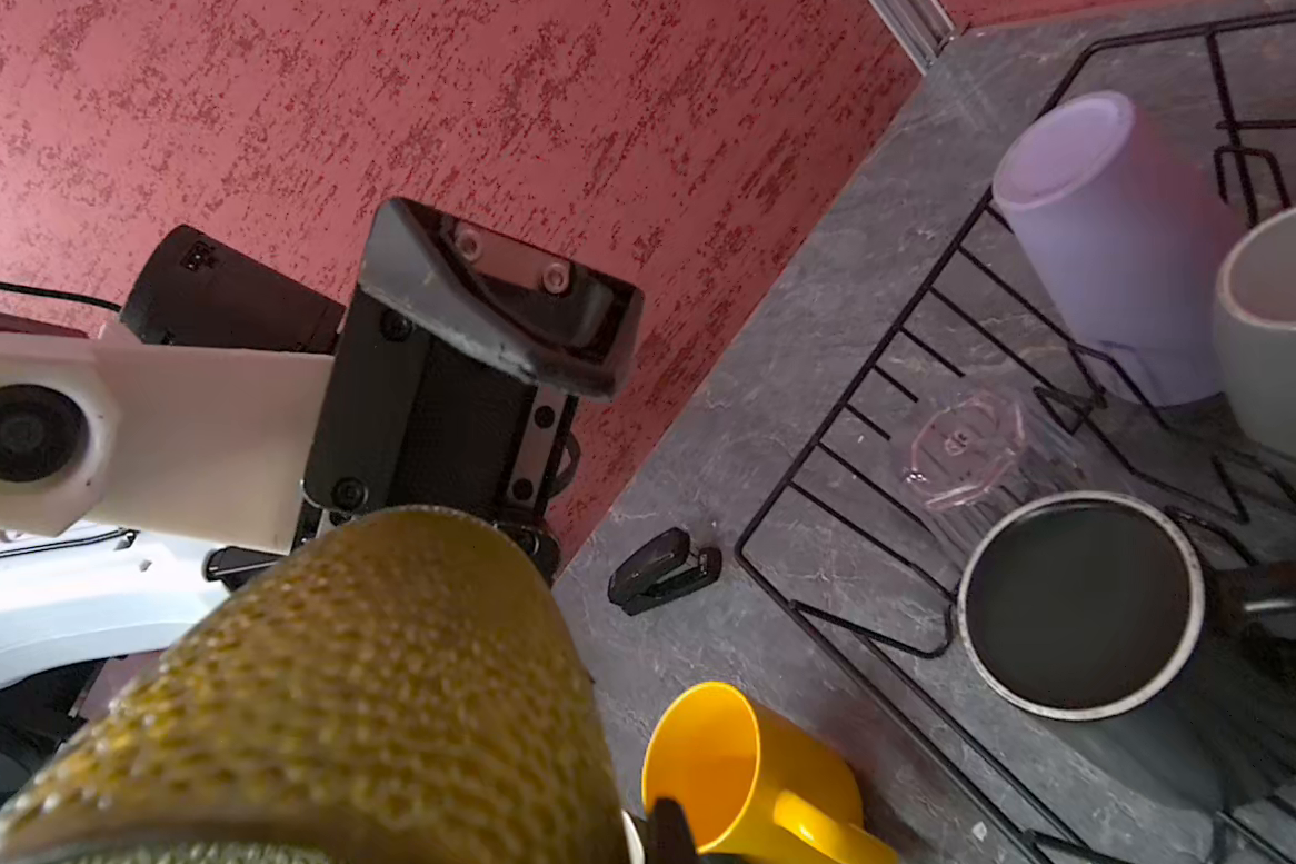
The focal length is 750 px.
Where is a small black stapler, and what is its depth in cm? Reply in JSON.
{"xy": [666, 567], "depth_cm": 59.6}
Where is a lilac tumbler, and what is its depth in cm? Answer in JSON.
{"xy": [1114, 236], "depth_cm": 31.8}
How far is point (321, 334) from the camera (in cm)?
24.7
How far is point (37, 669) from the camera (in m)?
0.36
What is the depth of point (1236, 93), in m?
0.46
